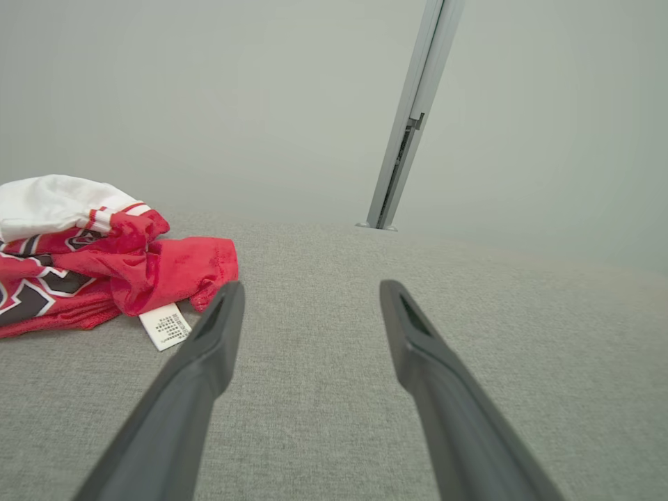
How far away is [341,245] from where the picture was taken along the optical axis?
408 mm

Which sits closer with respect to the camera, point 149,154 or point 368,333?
point 368,333

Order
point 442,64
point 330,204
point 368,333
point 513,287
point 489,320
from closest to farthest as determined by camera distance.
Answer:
point 368,333
point 489,320
point 513,287
point 442,64
point 330,204

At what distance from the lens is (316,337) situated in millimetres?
256

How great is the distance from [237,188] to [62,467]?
0.685 m

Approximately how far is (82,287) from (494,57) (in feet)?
2.663

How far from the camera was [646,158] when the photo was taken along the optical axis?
2.802 ft

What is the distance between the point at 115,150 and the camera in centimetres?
71.3

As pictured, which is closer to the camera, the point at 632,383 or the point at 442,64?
the point at 632,383

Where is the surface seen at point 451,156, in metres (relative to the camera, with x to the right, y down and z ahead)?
(0.269, -0.214, 0.802)

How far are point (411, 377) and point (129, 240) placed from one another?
225mm

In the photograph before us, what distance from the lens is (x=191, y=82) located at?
0.670 m

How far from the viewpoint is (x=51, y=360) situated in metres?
0.196

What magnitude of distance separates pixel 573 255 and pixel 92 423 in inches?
44.75

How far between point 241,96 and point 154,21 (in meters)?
0.193

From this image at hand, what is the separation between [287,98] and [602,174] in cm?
79.2

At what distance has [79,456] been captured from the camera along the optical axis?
0.512 ft

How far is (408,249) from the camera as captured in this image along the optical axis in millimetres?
434

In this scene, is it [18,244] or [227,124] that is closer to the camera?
[18,244]

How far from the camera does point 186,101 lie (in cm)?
68.5

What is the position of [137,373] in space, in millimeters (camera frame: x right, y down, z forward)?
(-121, 76, 200)

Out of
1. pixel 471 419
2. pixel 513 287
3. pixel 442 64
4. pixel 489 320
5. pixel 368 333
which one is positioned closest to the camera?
pixel 471 419

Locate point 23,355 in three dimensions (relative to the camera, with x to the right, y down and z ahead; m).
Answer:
(-0.192, 0.065, 0.195)
